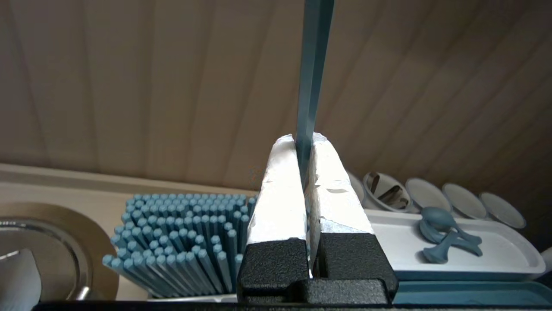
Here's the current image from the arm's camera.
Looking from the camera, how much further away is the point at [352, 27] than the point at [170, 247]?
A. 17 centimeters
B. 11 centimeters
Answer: A
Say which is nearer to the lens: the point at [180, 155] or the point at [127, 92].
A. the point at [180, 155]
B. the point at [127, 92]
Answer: B
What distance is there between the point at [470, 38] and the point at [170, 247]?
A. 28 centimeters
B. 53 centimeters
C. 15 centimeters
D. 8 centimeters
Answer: B
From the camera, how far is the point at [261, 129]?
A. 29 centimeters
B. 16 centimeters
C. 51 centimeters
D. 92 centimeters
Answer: C
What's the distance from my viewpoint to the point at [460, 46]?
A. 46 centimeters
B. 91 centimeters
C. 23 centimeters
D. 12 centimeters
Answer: A
